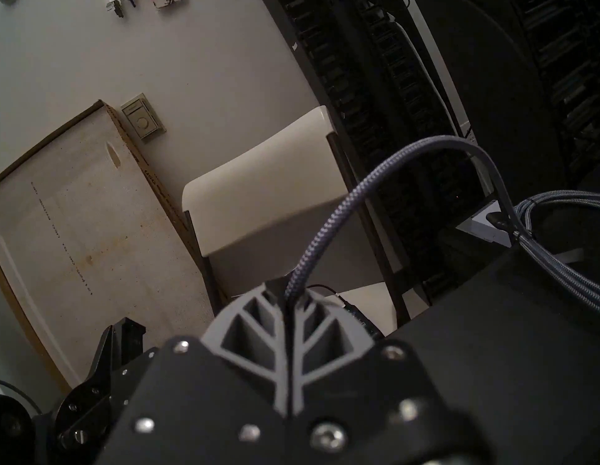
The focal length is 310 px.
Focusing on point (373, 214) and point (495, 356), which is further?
point (373, 214)

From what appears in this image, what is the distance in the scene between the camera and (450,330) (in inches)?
9.95

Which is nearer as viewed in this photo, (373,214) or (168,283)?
(168,283)

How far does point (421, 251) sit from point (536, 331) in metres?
0.912

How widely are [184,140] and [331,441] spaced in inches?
40.64

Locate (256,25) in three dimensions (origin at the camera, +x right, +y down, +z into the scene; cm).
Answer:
(-13.9, -67.0, 88.9)

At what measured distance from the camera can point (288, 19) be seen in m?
0.794

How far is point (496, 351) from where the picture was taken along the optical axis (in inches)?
8.44

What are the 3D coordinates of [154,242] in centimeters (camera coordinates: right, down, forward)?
(-42.5, 3.2, 86.0)

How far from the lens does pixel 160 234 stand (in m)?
0.858

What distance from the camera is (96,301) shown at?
0.863m

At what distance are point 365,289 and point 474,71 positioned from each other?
51.4 cm

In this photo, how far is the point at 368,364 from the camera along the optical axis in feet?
0.248

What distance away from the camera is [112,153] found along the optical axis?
0.820 meters

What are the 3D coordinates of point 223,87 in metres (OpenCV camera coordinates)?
(-0.247, -0.473, 0.928)

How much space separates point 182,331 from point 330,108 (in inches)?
32.68

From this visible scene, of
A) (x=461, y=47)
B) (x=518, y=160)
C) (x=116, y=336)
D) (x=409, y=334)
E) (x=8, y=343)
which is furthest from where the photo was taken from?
(x=8, y=343)

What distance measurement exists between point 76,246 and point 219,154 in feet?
1.738

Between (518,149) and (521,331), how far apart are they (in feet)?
0.833

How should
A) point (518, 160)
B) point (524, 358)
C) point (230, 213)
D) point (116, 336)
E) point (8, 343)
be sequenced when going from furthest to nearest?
point (8, 343)
point (230, 213)
point (518, 160)
point (524, 358)
point (116, 336)

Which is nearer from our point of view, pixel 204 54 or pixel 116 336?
pixel 116 336

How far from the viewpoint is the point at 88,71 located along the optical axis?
82.4cm

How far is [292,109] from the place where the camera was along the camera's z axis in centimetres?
98.7
